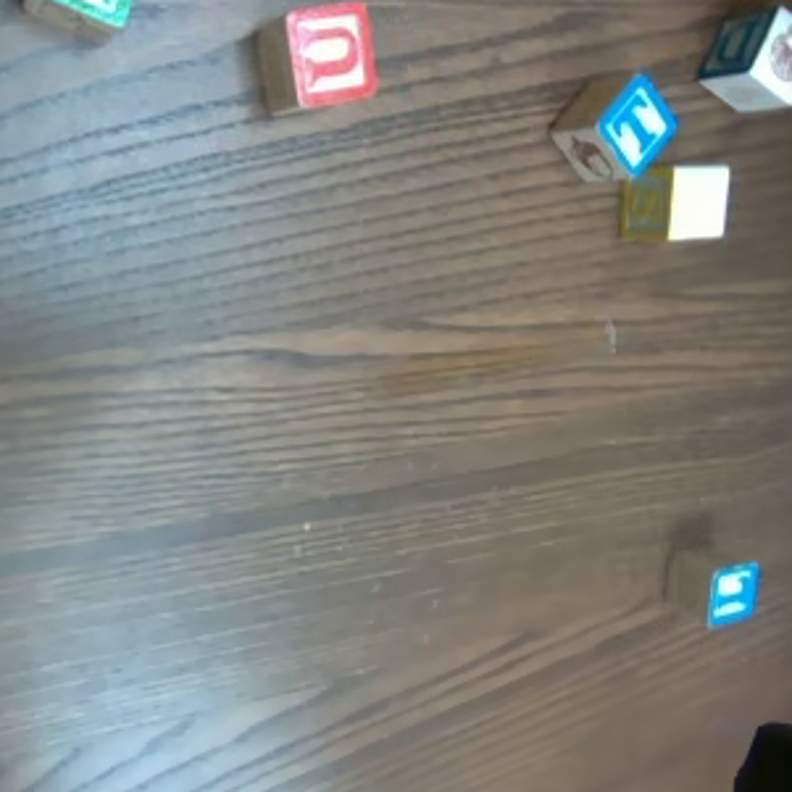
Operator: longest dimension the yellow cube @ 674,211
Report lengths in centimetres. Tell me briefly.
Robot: 4.4cm end to end.
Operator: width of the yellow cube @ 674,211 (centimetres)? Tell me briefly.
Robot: Just about 3.0cm.
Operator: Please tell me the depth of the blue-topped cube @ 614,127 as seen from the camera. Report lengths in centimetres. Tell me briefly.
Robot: 33.7cm.
